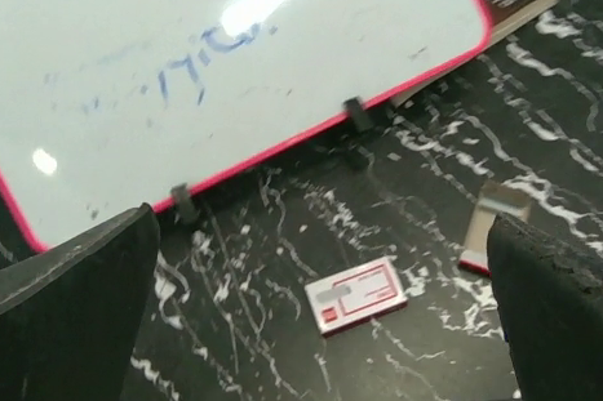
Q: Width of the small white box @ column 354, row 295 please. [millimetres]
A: 38 mm.
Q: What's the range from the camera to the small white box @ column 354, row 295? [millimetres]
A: 420 mm.
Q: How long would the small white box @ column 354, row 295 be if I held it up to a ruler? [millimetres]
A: 68 mm.
